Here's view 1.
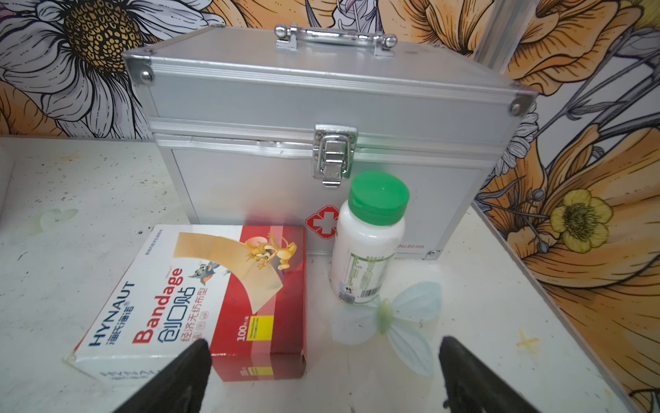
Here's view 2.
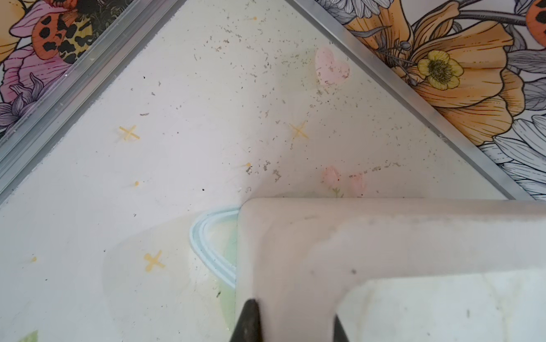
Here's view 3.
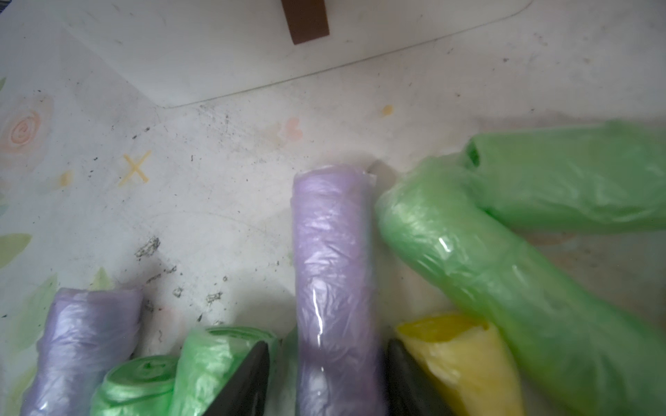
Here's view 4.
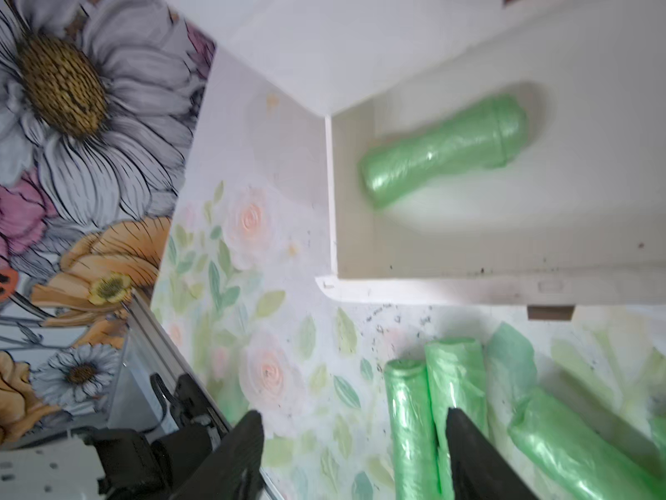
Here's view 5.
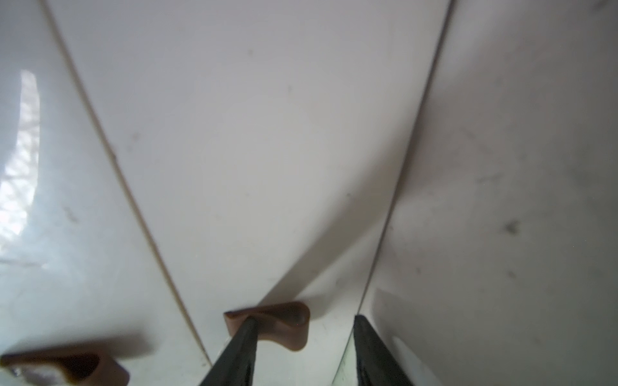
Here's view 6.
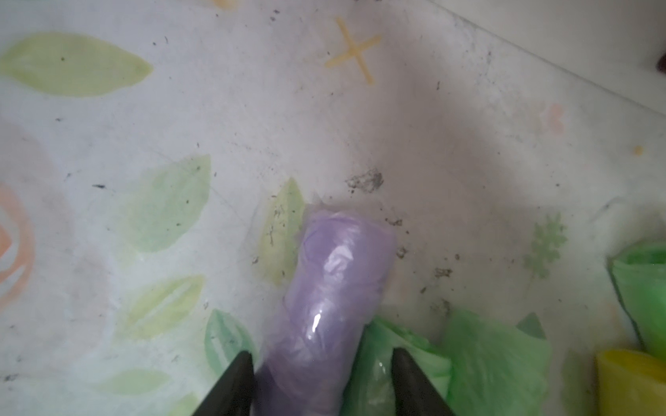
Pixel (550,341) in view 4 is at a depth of 175 mm.
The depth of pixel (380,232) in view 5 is 85 mm.
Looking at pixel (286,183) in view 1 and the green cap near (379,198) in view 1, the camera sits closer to the green cap near (379,198) in view 1.
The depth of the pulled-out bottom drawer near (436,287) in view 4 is 147 mm.
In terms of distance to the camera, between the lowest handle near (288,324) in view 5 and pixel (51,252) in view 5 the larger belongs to the lowest handle near (288,324) in view 5.
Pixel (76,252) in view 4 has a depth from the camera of 470 mm.
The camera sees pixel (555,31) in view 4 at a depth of 179 mm.
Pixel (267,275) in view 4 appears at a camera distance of 348 mm.
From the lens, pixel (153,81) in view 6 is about 108 mm away.
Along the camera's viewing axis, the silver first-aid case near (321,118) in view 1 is 154 mm out.
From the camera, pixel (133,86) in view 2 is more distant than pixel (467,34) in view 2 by 52 mm.
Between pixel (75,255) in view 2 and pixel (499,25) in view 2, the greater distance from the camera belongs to pixel (75,255) in view 2.
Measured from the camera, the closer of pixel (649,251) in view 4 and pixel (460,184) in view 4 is pixel (649,251) in view 4.
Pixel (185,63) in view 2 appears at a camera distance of 343 mm.
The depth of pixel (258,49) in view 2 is 354 mm.
